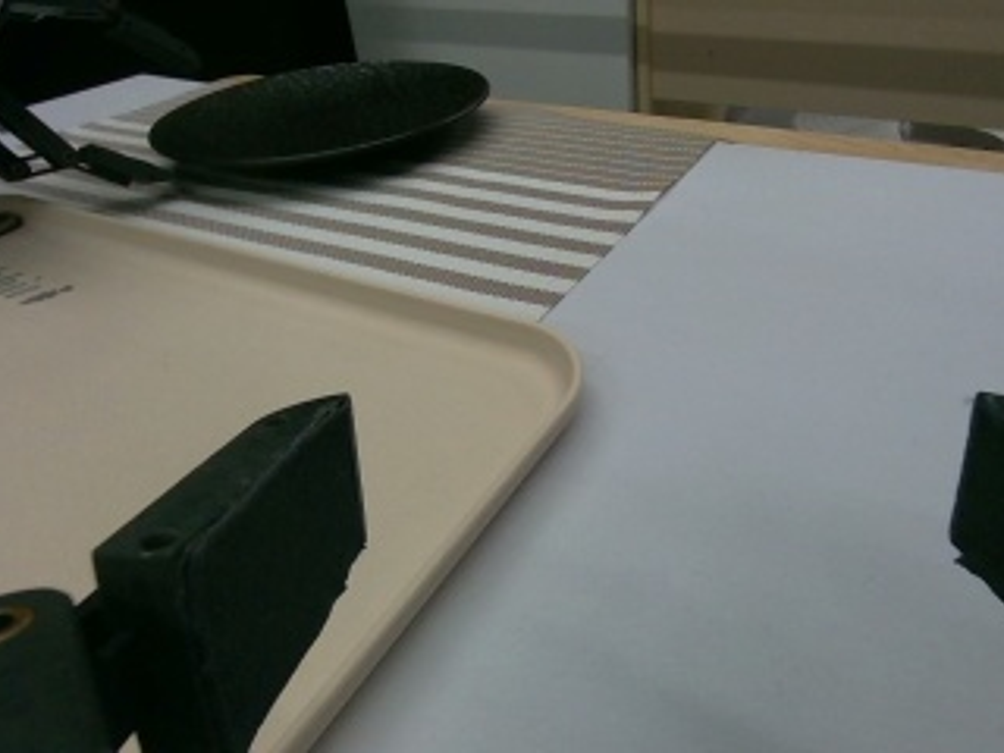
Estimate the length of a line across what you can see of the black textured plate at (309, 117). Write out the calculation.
Real size ~ 20.0 cm
Edges: (151, 142), (488, 86)
Size in the image = sqrt((488 - 151)**2 + (142 - 86)**2) = 342 px
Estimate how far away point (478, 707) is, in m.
0.143
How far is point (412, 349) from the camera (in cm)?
24.4
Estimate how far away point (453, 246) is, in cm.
31.3
